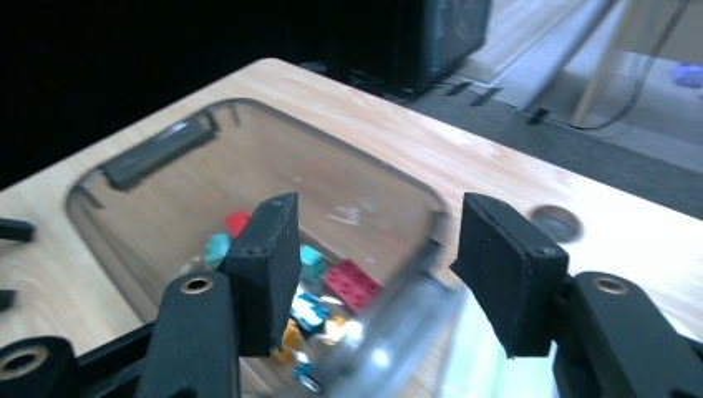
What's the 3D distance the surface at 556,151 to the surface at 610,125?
0.31 meters
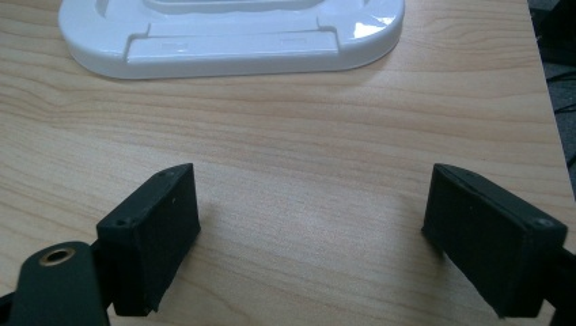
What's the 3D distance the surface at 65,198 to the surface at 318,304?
0.10 meters
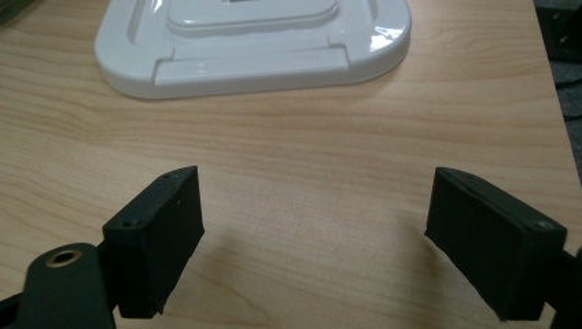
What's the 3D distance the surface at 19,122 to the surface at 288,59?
0.14 meters
